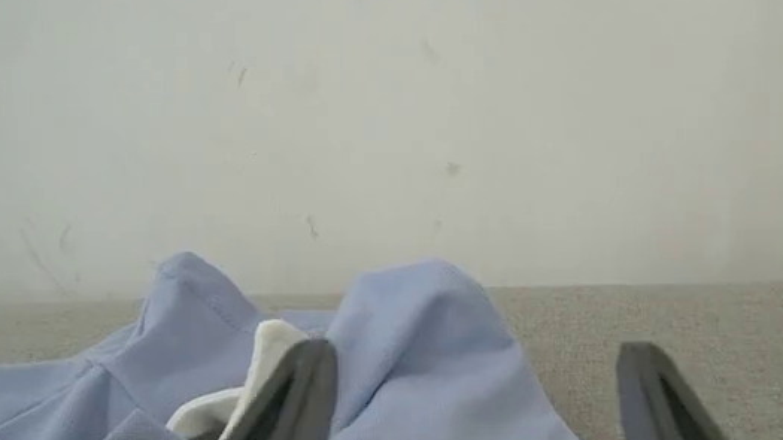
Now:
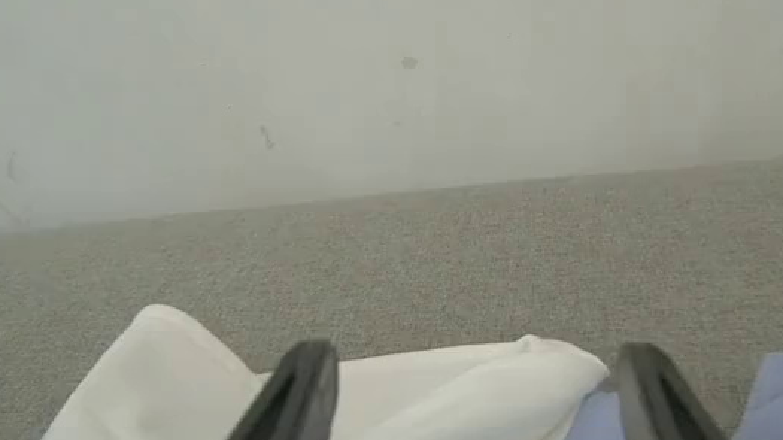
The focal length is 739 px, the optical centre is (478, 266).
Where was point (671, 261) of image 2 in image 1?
[703, 376]
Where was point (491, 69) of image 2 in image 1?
[530, 178]
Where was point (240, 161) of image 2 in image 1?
[282, 249]
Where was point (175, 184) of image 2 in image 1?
[217, 265]
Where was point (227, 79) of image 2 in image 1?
[279, 172]
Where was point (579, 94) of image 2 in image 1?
[612, 207]
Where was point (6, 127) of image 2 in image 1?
[63, 201]
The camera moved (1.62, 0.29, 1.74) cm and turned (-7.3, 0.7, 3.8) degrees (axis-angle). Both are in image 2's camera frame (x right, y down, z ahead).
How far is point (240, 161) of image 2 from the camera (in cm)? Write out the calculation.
In image 1: (282, 249)
Lens distortion: small
Without the rotation = (282, 249) rotated by (7.3, -0.7, -3.8) degrees = (266, 167)
Parallax in x = 266 − 240 = 26 px
Pixels from centre = 266 − 478 = -212 px
Depth = (focal length × move right − pixels from centre × move ahead) / parallax = (739 × 1.62 − (-212) × 1.74) / 26 = (1197.18 − (-368.88)) / 26 = 1566.06 / 26 = 60.2 cm
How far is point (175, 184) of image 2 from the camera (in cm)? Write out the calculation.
In image 1: (217, 265)
Lens distortion: small
Without the rotation = (217, 265) rotated by (7.3, -0.7, -3.8) degrees = (202, 188)
Parallax in x = 202 − 175 = 27 px
Pixels from centre = 202 − 478 = -276 px
Depth = (focal length × move right − pixels from centre × move ahead) / parallax = (739 × 1.62 − (-276) × 1.74) / 27 = (1197.18 − (-480.24)) / 27 = 1677.42 / 27 = 62.1 cm
